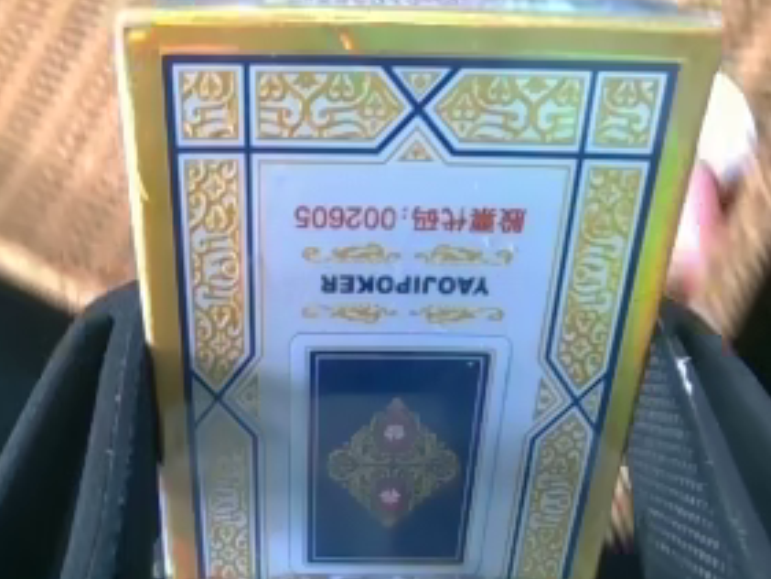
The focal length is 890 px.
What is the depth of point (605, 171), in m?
0.106
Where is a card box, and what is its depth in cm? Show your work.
Position in the image: (407, 347)
Edge pixels: (149, 330), (651, 330)
Apparent size = 651 − 149 = 502 px
Physical size ≈ 6.6 cm
Distance from the camera = focal length × physical size ÷ apparent size = 890 × 6.6 ÷ 502 = 11.7 cm
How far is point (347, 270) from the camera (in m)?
0.112
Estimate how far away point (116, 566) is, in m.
0.093
